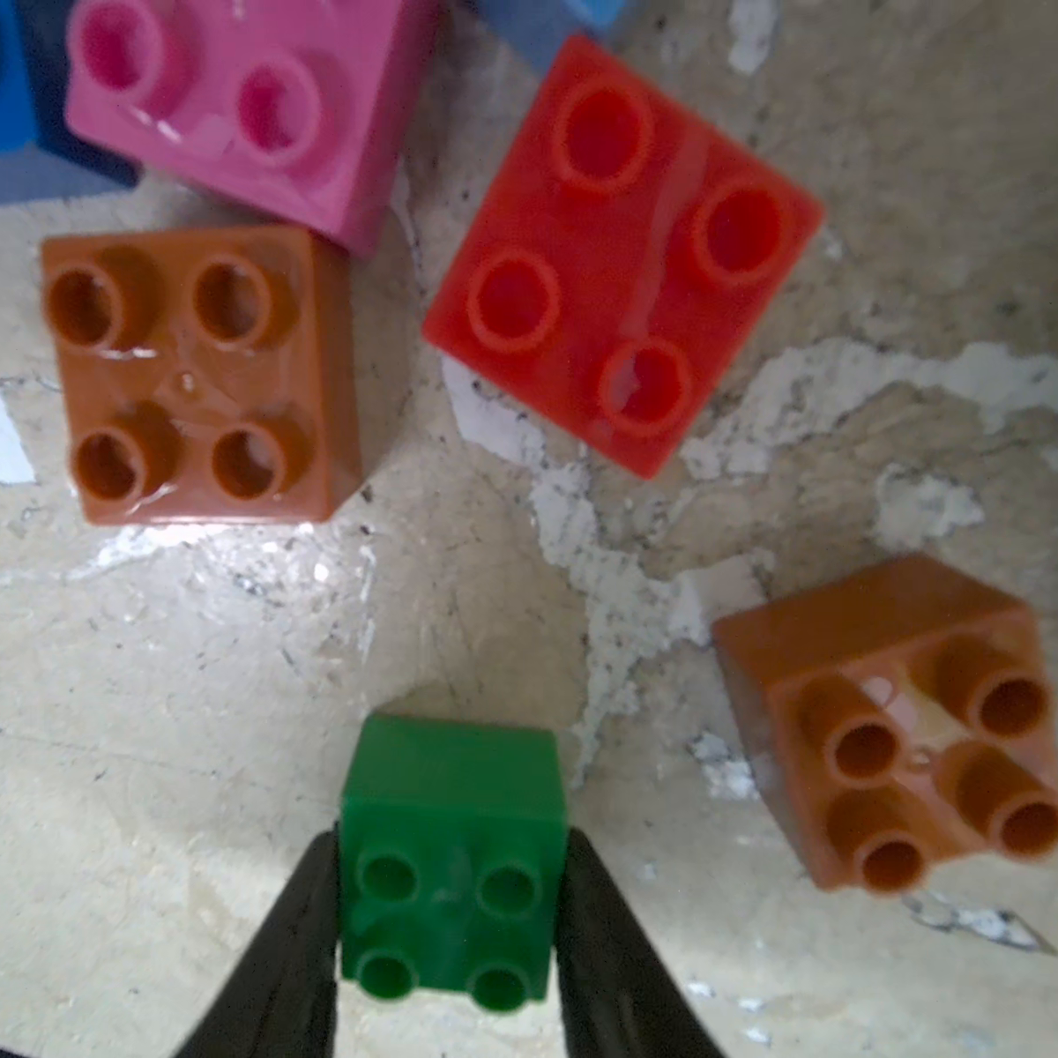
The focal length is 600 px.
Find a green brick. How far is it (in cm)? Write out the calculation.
Location: (456, 828)
Edges: (342, 853), (561, 875)
Size in the image = sqrt((561 - 342)^2 + (875 - 853)^2) = 220 px
Physical size ≈ 3.1 cm
Distance = focal length * physical size / size in the image = 600 * 3.1 / 220 = 8.5 cm
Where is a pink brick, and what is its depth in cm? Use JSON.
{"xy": [262, 97], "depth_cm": 6.0}
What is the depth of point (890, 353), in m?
0.082
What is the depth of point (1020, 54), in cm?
7.2
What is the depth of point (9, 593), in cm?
10.0
